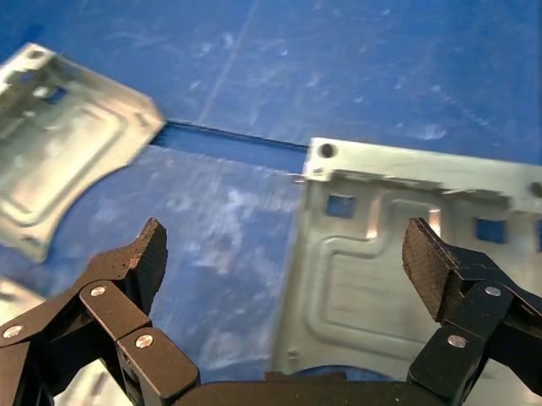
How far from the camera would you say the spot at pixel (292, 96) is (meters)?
0.252 m

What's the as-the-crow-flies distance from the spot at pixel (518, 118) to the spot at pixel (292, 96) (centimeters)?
14.4 cm

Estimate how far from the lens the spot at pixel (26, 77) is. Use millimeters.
244 mm

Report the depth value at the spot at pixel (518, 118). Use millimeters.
238 mm

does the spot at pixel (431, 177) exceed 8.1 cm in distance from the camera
Yes

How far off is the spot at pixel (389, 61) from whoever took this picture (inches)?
10.4 in

